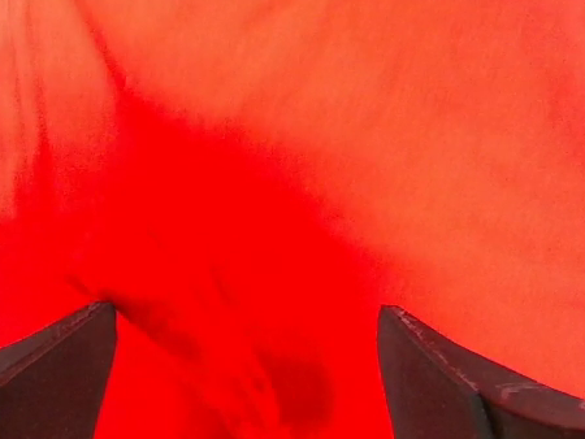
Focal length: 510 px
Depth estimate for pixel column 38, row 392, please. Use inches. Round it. 4 inches.
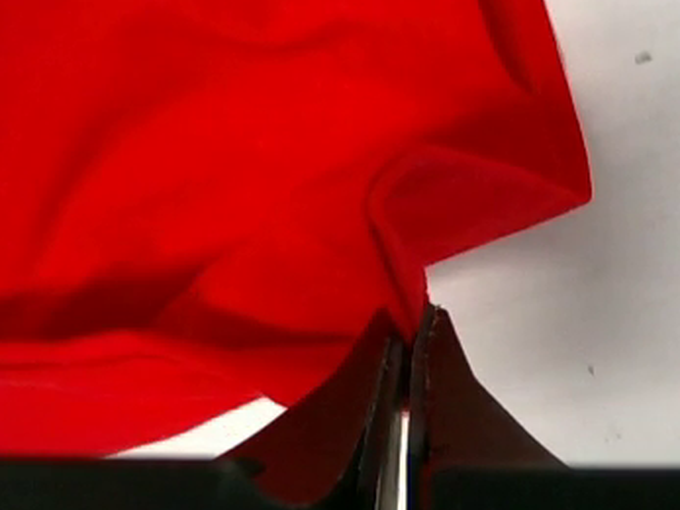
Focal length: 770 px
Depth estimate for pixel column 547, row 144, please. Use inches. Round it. 8 inches.
